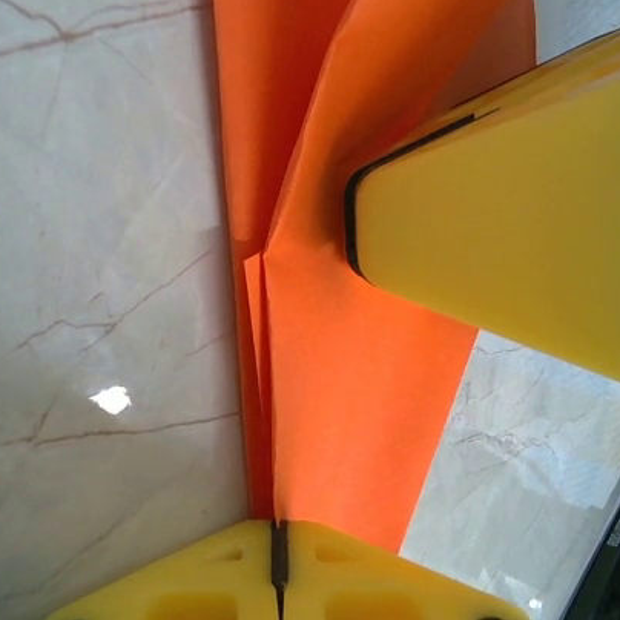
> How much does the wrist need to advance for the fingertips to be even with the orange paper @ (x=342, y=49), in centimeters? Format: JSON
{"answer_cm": 1.6}
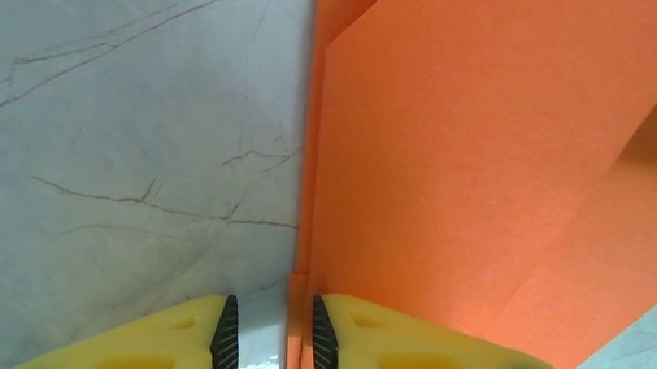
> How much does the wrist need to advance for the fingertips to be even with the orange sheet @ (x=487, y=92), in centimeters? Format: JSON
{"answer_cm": 1.6}
